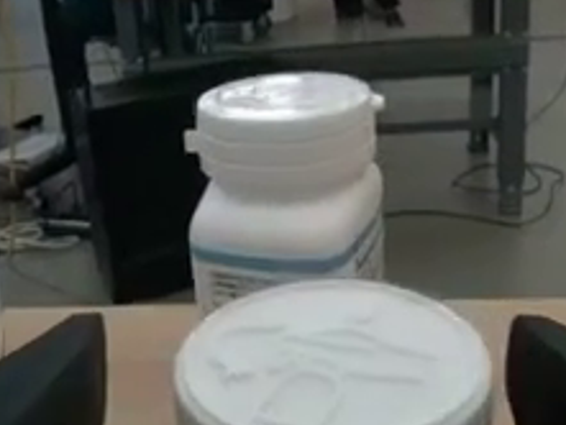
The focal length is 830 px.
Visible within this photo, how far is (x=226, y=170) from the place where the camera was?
0.178 m

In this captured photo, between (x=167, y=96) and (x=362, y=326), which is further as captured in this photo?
(x=167, y=96)

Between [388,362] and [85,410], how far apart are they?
34 mm

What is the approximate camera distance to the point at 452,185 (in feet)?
9.466

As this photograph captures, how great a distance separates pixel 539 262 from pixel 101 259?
1.215 metres

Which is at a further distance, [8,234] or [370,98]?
[8,234]

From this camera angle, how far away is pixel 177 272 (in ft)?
7.325

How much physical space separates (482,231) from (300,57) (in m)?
0.772

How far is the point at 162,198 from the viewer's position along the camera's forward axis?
217.4 cm

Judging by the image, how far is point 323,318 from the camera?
3.94 inches

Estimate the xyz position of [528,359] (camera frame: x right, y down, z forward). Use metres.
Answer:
(0.029, 0.018, 0.101)

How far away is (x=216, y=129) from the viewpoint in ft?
0.582

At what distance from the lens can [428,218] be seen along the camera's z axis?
8.743 ft

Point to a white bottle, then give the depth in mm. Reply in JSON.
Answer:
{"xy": [288, 185], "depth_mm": 175}

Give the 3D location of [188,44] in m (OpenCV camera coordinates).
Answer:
(-0.291, -0.508, 2.508)

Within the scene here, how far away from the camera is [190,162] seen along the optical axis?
217.4cm

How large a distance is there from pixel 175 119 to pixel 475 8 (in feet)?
3.023

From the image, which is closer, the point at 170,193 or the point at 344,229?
the point at 344,229
